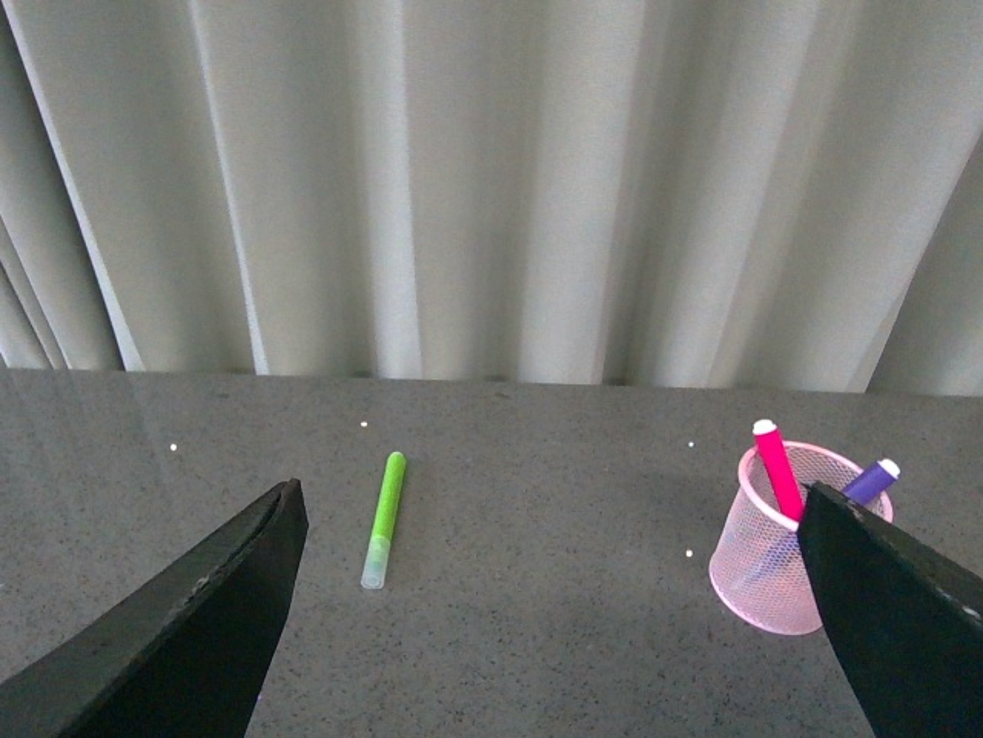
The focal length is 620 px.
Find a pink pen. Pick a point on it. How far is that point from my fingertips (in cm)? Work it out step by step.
Where the fingertips would meet: at (544, 506), depth: about 10.2 cm
Pink pen: at (765, 431), depth: about 35.7 cm
Ahead = object depth - fingertip depth = 35.7 - 10.2 = 25.5 cm
Right of the fingertips: about 15.2 cm
Down from the fingertips: about 1.0 cm
Straight-line distance = sqrt(ahead^2 + right^2 + down^2) = sqrt(25.5^2 + 15.2^2 + 1.0^2) = 29.7 cm
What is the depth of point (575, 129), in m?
0.512
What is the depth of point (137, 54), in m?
0.493
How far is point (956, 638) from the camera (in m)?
0.070
